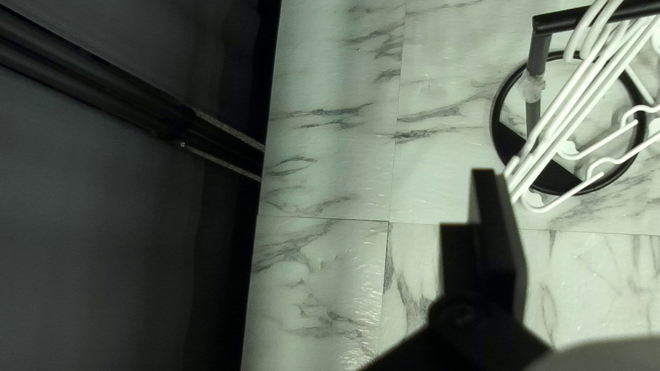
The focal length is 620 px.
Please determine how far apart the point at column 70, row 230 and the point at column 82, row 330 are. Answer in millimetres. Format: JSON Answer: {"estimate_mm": 98}
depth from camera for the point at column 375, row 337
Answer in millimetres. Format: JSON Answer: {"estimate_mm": 678}
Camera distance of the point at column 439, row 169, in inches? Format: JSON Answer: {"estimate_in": 27.3}
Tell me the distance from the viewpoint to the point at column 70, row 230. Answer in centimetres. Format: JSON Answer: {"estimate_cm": 64.4}
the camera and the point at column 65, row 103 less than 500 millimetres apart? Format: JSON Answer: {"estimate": false}
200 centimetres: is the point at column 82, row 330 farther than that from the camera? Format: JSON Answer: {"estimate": false}
